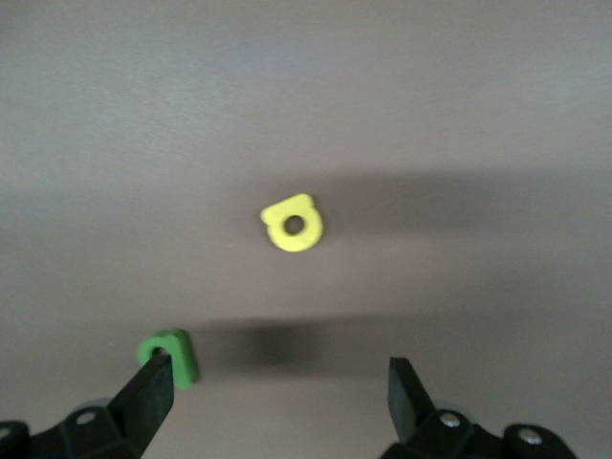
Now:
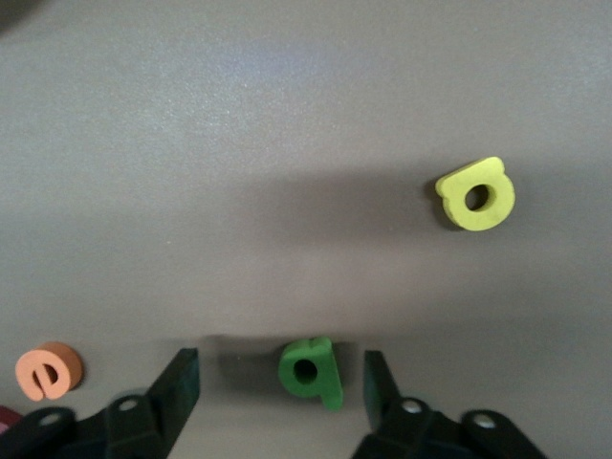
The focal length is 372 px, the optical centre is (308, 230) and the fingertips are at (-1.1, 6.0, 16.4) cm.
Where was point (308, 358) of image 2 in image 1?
[162, 346]
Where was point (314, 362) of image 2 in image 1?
[167, 349]
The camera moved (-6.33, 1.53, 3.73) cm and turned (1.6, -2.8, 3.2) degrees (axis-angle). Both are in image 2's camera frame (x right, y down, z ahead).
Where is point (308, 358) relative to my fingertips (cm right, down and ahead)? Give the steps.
In image 1: (162, 346)
Lens distortion: small
With the camera's turn undone = (162, 346) rotated by (-1.6, 2.8, -3.2) degrees = (188, 363)
Parallax in x = 188 - 308 = -120 px
Pixels from centre = 188 - 308 = -120 px
Depth = (focal length * move right - pixels from centre * move ahead) / parallax = (372 * (-6.33) - (-120) * 3.73) / (-120) = (-2354.76 - (-447.6)) / (-120) = -1907.16 / (-120) = 15.9 cm
Right of the camera = (x - centre x) * depth / focal length = (308 - 308) * 15.9 / 372 = 0.0 cm
Down from the camera = (y - centre y) * depth / focal length = (358 - 230) * 15.9 / 372 = 5.5 cm
From the fingertips = (right, down, depth) - fingertips = (0.0, 5.5, 15.9) - (-1.1, 6.0, 16.4) = (1.1, -0.5, -0.5) cm
Is that point where the fingertips would close? yes
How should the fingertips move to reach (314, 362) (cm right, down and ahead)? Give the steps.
In image 1: (167, 349)
Lens distortion: small
With the camera's turn undone = (167, 349) rotated by (-1.6, 2.8, -3.2) degrees = (193, 366)
Parallax in x = 193 - 314 = -121 px
Pixels from centre = 193 - 308 = -115 px
Depth = (focal length * move right - pixels from centre * move ahead) / parallax = (372 * (-6.33) - (-115) * 3.73) / (-121) = (-2354.76 - (-428.95)) / (-121) = -1925.81 / (-121) = 15.9 cm
Right of the camera = (x - centre x) * depth / focal length = (314 - 308) * 15.9 / 372 = 0.3 cm
Down from the camera = (y - centre y) * depth / focal length = (362 - 230) * 15.9 / 372 = 5.6 cm
From the fingertips = (right, down, depth) - fingertips = (0.3, 5.6, 15.9) - (-1.1, 6.0, 16.4) = (1.4, -0.4, -0.5) cm
Is that point where the fingertips would close? yes
